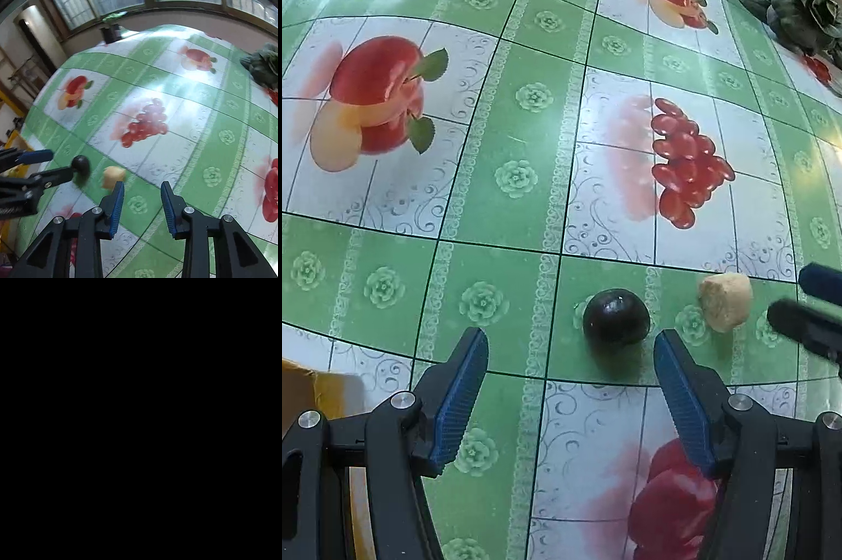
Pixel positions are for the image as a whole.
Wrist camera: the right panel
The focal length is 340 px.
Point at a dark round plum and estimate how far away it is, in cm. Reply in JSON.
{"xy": [616, 321], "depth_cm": 13.5}
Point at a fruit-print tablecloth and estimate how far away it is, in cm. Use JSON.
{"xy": [486, 203], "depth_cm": 16.7}
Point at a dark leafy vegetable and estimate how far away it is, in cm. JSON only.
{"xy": [810, 14], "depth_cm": 23.6}
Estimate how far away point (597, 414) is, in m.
0.140
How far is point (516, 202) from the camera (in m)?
0.169
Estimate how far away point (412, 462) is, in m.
0.061
